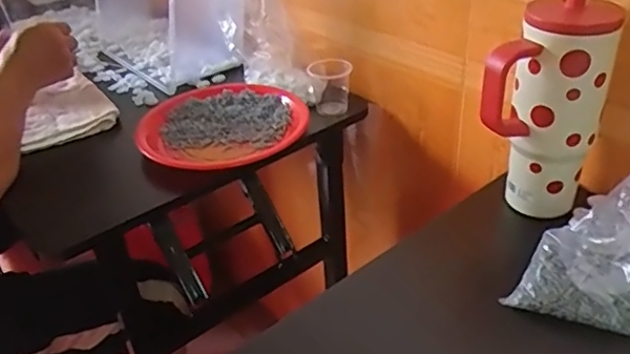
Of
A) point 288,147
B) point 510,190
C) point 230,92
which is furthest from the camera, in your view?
point 230,92

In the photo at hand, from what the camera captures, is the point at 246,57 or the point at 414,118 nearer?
the point at 414,118

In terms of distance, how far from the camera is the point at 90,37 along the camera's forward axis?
1.229m

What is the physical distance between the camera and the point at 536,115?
0.571m

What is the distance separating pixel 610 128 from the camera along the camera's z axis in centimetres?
69.2

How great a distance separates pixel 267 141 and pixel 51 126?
1.111 ft

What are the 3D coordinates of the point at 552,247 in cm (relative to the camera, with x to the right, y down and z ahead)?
(21.4, 6.3, 53.3)

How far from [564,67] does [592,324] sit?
22.7cm

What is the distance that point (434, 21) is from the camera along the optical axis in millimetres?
787

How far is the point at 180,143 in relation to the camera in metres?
0.831

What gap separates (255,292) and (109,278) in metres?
0.237

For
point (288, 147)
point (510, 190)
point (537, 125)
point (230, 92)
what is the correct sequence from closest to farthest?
point (537, 125), point (510, 190), point (288, 147), point (230, 92)

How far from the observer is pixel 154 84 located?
1.024m

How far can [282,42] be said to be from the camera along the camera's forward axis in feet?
3.252

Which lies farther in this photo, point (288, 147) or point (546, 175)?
point (288, 147)

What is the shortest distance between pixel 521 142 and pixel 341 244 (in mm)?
466

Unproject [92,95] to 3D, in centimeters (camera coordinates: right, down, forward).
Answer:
(-37.5, -13.8, 100.4)

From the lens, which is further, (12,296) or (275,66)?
(275,66)

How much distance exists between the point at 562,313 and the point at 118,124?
2.261ft

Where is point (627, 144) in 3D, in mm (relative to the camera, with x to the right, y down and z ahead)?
(364, -38, 690)

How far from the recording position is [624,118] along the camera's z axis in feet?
2.226

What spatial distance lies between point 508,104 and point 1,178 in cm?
61.9

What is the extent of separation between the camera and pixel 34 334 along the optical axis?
0.933 m
